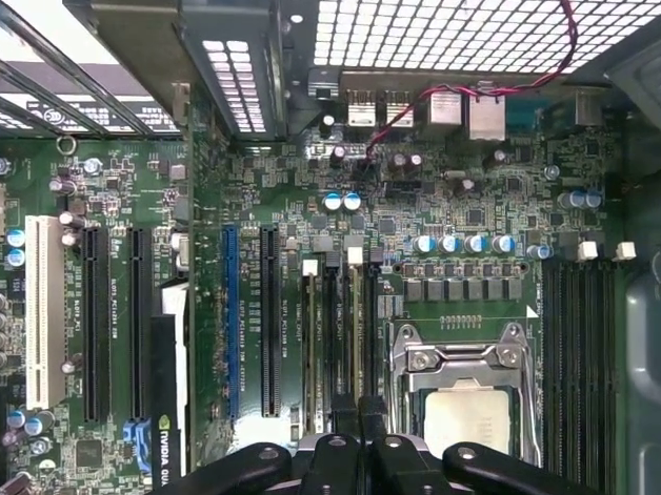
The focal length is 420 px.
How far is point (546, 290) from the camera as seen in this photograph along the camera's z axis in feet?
0.702

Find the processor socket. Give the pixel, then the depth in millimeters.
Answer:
(464,401), 203 millimeters

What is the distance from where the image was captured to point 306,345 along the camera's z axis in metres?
0.203

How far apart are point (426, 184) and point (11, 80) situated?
17.2 centimetres

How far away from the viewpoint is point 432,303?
0.210 m

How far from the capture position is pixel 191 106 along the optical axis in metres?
0.133

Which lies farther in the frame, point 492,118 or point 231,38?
point 492,118

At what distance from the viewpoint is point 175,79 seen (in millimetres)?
131

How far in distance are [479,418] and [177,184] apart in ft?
0.613

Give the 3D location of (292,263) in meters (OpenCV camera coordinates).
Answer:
(-0.019, 0.008, 0.204)

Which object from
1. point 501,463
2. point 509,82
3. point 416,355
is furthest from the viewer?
point 416,355

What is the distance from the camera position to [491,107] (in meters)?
0.184

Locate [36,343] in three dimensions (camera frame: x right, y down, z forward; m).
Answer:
(-0.129, 0.042, 0.180)

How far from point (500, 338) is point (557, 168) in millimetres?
93

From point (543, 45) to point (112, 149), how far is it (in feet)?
0.627

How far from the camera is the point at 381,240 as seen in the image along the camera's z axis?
20.9cm

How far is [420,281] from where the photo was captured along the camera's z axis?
0.680ft

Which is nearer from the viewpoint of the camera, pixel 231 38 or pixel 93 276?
pixel 231 38
